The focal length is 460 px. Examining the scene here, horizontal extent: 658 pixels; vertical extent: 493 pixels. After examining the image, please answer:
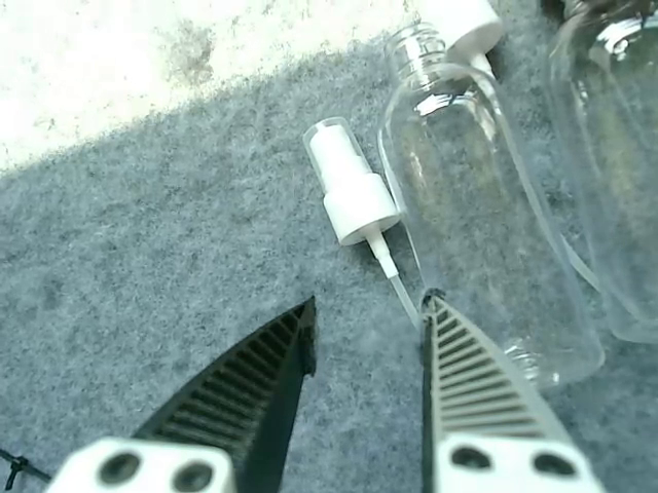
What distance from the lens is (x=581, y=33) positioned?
15.6 centimetres

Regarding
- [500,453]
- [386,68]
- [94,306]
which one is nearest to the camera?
[500,453]

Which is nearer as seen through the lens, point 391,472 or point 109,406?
point 391,472

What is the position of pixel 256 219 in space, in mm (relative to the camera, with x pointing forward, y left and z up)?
(179, 28, 11)

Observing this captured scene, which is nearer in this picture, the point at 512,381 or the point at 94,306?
the point at 512,381

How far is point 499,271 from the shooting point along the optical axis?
0.158 meters

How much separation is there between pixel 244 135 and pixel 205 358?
0.089m

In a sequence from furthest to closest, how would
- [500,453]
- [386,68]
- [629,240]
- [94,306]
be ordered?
[94,306], [386,68], [629,240], [500,453]

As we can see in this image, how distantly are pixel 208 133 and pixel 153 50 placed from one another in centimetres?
4.5

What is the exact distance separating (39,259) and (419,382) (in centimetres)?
16.7

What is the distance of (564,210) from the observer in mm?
154

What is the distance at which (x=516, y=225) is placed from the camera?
15.7cm

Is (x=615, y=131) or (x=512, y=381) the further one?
(x=615, y=131)

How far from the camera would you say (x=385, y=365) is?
0.540 feet

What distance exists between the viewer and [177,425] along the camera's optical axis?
87 mm

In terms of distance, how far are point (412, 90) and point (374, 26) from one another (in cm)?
3.0

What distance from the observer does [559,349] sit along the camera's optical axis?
0.152 metres

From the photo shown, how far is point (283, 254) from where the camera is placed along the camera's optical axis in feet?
0.577

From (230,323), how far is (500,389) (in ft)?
0.371

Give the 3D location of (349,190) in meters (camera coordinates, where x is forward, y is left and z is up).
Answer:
(0.153, -0.007, 0.019)

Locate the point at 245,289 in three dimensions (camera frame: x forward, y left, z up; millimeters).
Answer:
(178, 32, -16)

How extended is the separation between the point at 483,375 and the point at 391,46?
121mm

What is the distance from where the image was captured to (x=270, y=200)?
179mm
